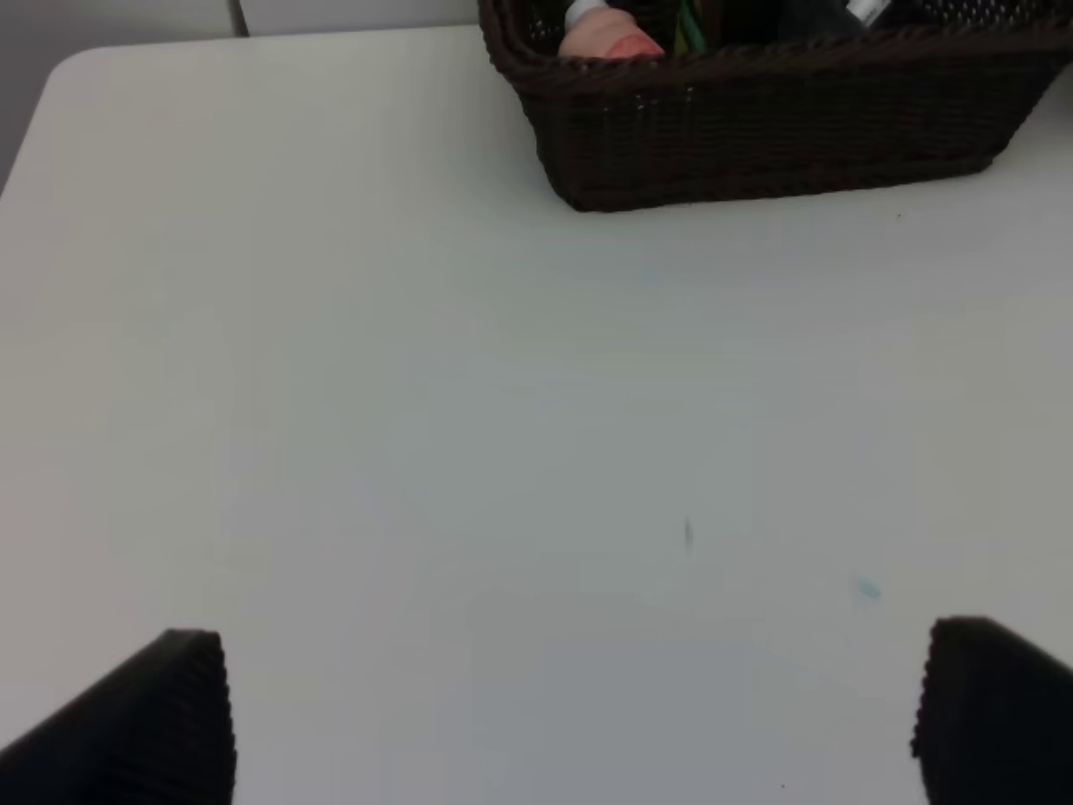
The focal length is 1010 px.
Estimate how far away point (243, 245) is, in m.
0.509
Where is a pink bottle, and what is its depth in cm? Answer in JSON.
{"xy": [609, 36], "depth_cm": 48.7}
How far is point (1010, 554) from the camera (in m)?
0.400
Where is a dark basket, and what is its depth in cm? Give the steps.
Pixel: (770, 116)
Edge pixels: (522, 105), (1035, 105)
Size in the image = 1035 − 522 = 513 px
Physical size ≈ 23.8 cm
Distance = focal length × physical size / size in the image = 1010 × 23.8 / 513 = 46.9 cm
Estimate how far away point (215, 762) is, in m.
0.108
